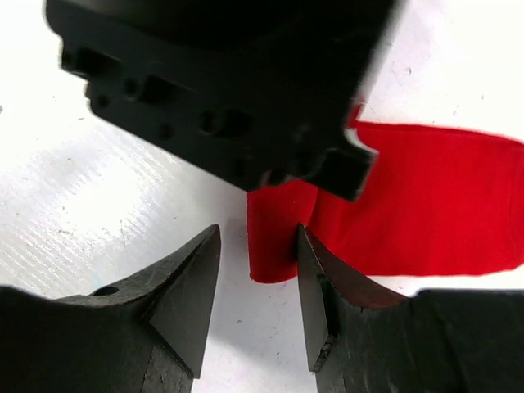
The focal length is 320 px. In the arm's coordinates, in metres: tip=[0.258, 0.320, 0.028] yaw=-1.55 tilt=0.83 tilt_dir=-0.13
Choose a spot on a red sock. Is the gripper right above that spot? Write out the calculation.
Red sock: at (278, 237)
Where the gripper would land: (256, 232)
Offset right in the picture ~ 0.011 m
Offset up in the picture ~ -0.003 m
Picture right, in the arm's axes = (cos(yaw), sin(yaw)) = (cos(-1.55), sin(-1.55)) = (0.021, -1.000)
Picture up, in the arm's axes = (-sin(yaw), cos(yaw)) = (1.000, 0.021)
Move = offset right * picture right + offset up * picture up = 0.011 * (0.021, -1.000) + (-0.003) * (1.000, 0.021) = (-0.003, -0.011) m
Target = tip + move = (0.258, 0.320) + (-0.003, -0.011) = (0.255, 0.309) m
Distance to move = sqrt((-0.003)**2 + (-0.011)**2) = 0.011 m
Lined up (within 0.02 m)? 0.011 < 0.02, so yes
